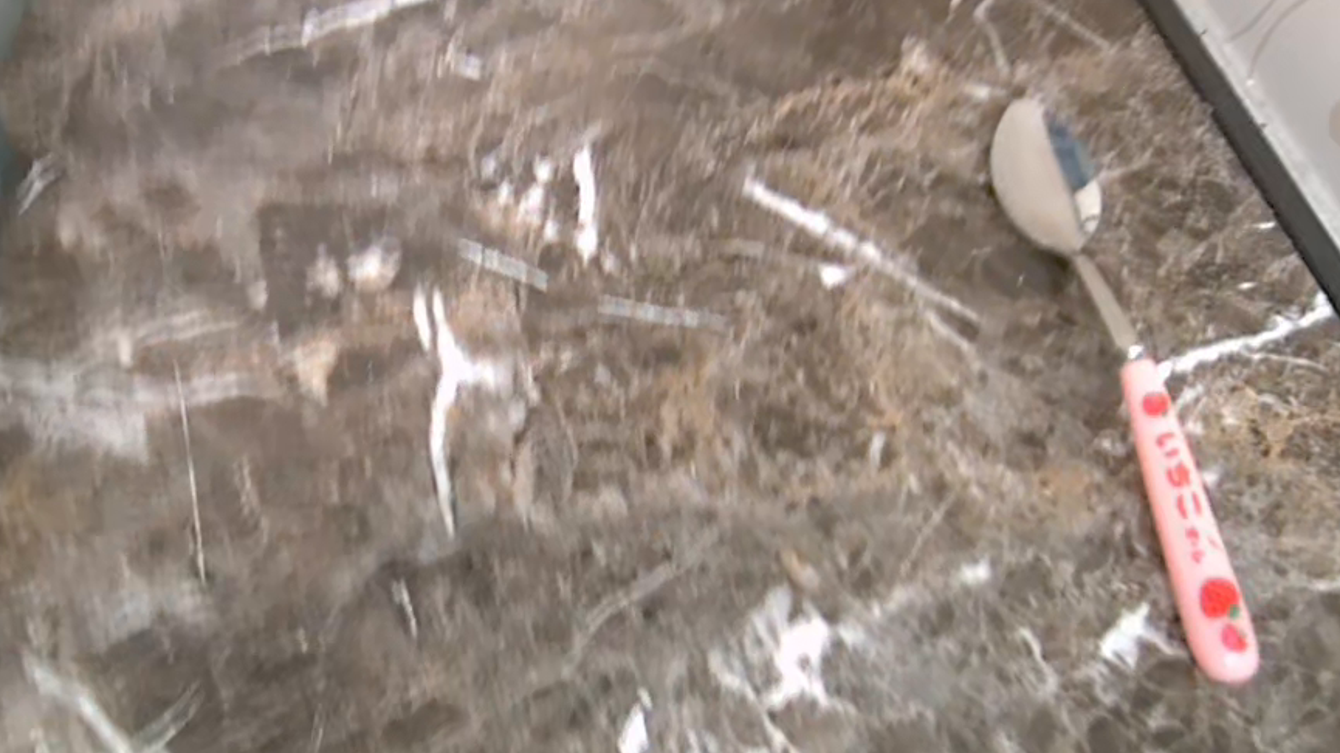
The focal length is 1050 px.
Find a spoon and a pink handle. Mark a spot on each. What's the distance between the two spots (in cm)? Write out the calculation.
Spoon: at (1044, 182), depth ≈ 34.1 cm
Pink handle: at (1210, 608), depth ≈ 27.3 cm
Gap across the image ≈ 11.1 cm
Depth gap = 34.1 - 27.3 = 6.8 cm
Total distance = √(gap across the image² + depth gap²) = √(11.1² + 6.8²) = 13.0 cm
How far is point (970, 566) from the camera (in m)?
0.287
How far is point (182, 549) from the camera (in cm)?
27.3
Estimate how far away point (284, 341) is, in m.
0.306
